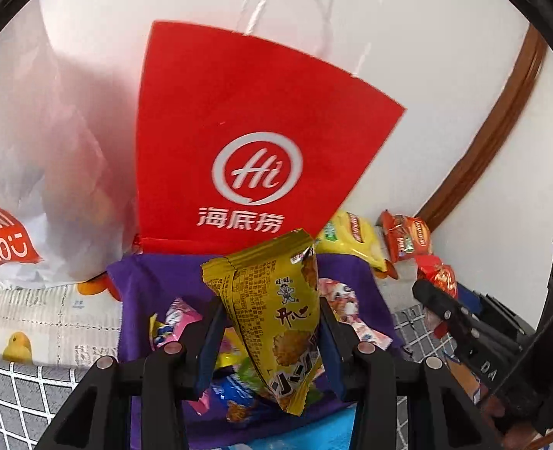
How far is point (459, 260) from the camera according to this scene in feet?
1.687

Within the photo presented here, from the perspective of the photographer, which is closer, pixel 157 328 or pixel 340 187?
pixel 157 328

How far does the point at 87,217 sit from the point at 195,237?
126 millimetres

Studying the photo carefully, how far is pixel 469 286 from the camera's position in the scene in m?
0.475

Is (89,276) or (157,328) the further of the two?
(89,276)

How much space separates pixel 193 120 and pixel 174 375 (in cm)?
16.7

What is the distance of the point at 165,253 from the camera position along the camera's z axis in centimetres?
25.3

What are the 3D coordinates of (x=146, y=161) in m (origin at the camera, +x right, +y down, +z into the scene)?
(-0.108, -0.055, 0.173)

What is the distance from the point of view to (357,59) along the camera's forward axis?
252 millimetres

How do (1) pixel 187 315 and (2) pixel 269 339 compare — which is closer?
(2) pixel 269 339

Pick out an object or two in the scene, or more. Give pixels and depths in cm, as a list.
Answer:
- yellow foil cracker packet (273, 314): 9.3 cm
- purple cloth (149, 283): 22.7 cm

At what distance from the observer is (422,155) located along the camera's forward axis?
0.440 metres

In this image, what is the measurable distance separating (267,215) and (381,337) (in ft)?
0.712

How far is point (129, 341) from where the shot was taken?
17.0cm

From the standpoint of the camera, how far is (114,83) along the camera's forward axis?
0.596ft

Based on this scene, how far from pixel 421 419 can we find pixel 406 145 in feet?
1.551

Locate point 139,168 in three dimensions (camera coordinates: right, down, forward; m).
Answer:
(-0.117, -0.051, 0.176)

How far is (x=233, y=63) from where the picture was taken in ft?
0.445
